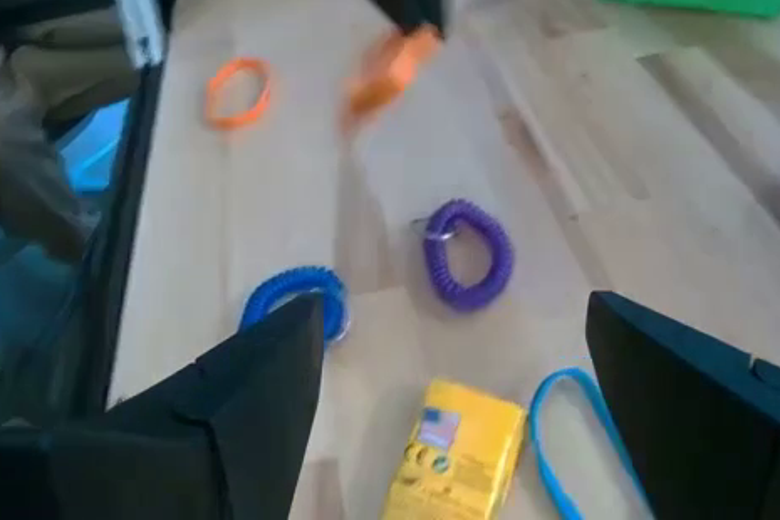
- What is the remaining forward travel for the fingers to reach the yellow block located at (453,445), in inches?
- 2.2 inches
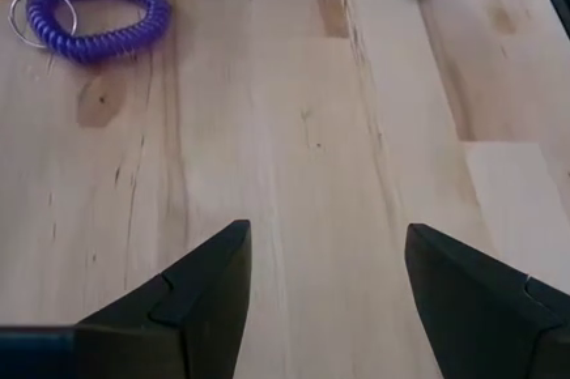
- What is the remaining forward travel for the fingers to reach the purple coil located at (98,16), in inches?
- 3.8 inches
